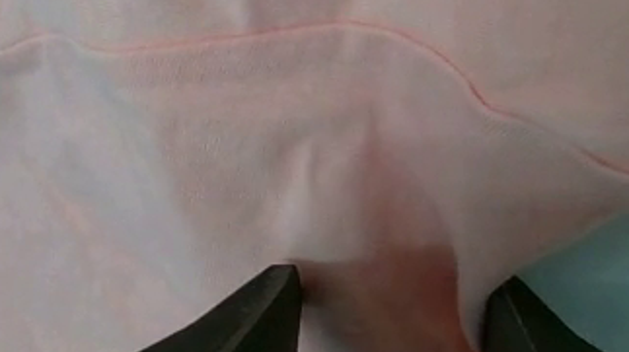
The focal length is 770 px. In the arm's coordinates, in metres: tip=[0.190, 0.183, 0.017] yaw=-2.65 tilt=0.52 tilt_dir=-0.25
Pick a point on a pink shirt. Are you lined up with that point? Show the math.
Pink shirt: at (178, 12)
Spot straight below the gripper: (398, 284)
Offset right in the picture ≈ -0.045 m
Offset up in the picture ≈ 0.050 m
Picture right, in the arm's axes = (cos(yaw), sin(yaw)) = (cos(-2.65), sin(-2.65)) = (-0.882, -0.472)
Picture up, in the arm's axes = (-sin(yaw), cos(yaw)) = (0.472, -0.882)
Move = offset right × picture right + offset up × picture up = -0.045 × (-0.882, -0.472) + 0.050 × (0.472, -0.882) = (0.063, -0.023) m
Target = tip + move = (0.190, 0.183) + (0.063, -0.023) = (0.253, 0.160) m
Distance to move = √(0.063² + (-0.023)²) = 0.067 m
Lined up (within 0.02 m)? 0.067 ≥ 0.02, so no
